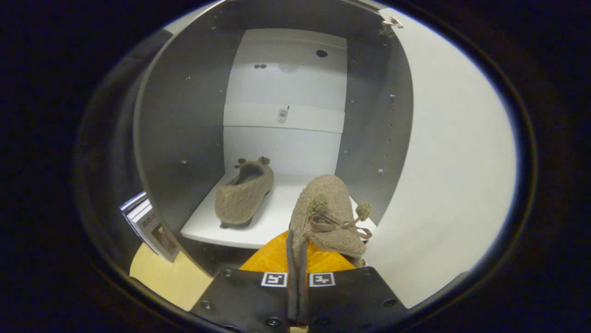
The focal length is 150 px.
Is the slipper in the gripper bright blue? No, it's brownish-grey.
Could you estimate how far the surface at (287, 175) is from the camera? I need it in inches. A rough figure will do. About 18 inches.
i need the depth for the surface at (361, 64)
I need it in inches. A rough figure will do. About 11 inches.
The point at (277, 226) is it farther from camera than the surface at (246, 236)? Yes.
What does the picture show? A gripper holds one fuzzy brownish-grey slipper while a matching one sits on a white surface between dark panels.
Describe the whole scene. A fisheye view shows a gripper with orange fingers at the bottom, holding a brownish-grey slipper with pom-poms. A similar slipper rests on a white surface to the left. Behind them is a compartment with dark side panels and a pale back.
